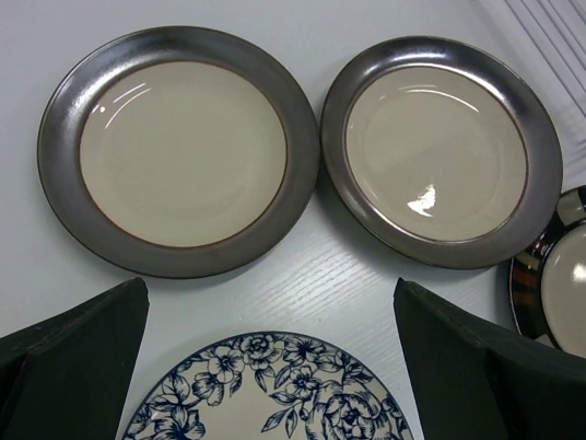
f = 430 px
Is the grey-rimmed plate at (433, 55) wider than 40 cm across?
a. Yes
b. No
b
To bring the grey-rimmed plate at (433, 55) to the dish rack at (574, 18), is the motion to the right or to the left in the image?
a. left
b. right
b
